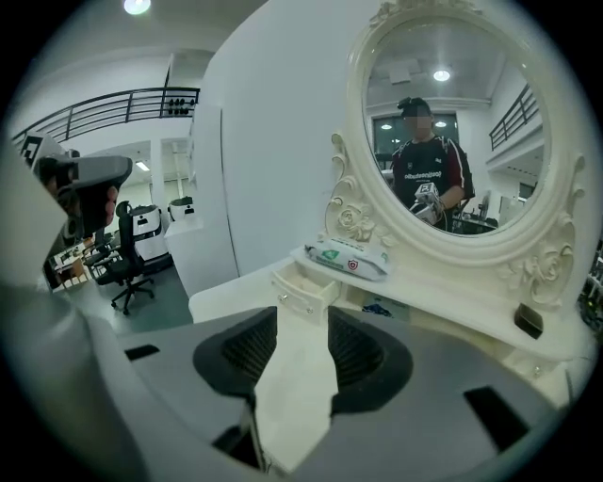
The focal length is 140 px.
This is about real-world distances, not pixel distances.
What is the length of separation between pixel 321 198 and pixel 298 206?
0.412 feet

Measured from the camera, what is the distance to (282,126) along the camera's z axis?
0.501 m

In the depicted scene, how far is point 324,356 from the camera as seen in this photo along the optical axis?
0.204 m

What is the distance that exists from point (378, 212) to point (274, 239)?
22.03 inches

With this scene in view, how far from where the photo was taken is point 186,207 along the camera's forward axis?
1918 mm

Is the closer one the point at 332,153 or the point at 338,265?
the point at 338,265

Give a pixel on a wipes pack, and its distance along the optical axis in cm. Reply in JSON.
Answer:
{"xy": [346, 258], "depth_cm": 26.9}

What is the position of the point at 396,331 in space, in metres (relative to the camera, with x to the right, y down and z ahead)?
(0.053, 0.051, 0.061)

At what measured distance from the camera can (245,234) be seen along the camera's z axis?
107.4 cm

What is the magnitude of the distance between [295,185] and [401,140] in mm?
389

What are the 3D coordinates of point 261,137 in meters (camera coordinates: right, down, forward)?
(-0.198, -0.520, 0.628)

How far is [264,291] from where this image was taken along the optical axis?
37.9 cm

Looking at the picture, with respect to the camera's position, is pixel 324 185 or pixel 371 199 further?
pixel 324 185

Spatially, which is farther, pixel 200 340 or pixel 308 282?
pixel 308 282

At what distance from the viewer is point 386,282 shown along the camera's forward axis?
0.250 meters

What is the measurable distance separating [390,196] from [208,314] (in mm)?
509

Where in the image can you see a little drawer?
[304, 288]

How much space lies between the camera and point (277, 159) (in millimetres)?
582

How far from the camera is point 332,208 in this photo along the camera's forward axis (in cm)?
40.3
